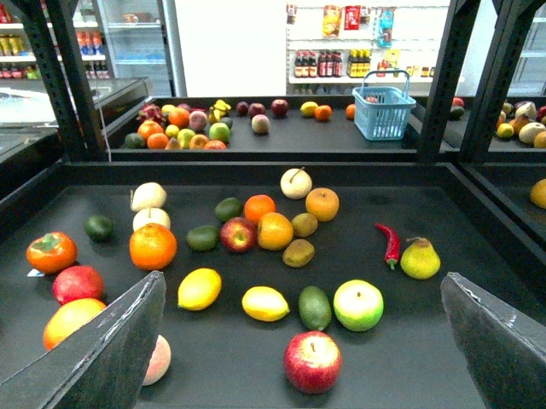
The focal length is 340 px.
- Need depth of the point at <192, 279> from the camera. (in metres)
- Around 0.632 metres.
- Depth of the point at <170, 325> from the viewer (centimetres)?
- Around 60.5 centimetres.
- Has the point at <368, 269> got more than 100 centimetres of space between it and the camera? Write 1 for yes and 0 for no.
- 0
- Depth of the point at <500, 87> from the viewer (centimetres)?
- Around 97.1 centimetres.
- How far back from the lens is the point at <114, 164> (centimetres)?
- Around 104.7 centimetres.
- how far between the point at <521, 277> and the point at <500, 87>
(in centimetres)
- Around 58.2 centimetres.
